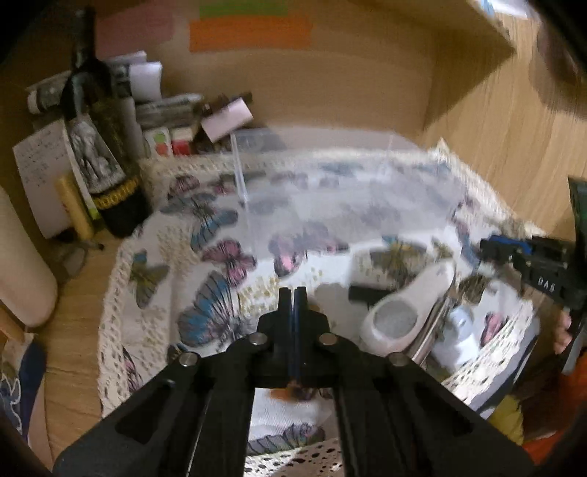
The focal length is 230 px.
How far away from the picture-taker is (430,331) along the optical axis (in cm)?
13.2

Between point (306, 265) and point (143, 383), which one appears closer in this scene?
point (143, 383)

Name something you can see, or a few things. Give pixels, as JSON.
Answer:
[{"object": "dark wine bottle", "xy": [106, 147]}]

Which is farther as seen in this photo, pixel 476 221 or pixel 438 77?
pixel 438 77

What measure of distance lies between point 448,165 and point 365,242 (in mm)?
363

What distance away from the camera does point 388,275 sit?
199mm

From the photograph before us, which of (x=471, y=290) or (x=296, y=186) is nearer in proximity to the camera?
(x=471, y=290)

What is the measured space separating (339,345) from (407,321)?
82 mm

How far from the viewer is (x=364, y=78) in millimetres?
350

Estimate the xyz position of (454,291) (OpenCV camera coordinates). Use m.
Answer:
(0.167, 0.056, 0.186)

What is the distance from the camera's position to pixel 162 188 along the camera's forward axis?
266 millimetres

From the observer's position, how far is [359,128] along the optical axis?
1.403ft

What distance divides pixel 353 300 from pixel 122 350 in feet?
0.64

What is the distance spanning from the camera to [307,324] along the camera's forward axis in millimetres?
92

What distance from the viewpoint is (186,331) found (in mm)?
145

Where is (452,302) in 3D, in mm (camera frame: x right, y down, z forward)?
(127, 52, 142)

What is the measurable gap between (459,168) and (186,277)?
1.711 feet

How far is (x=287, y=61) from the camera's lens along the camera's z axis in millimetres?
300
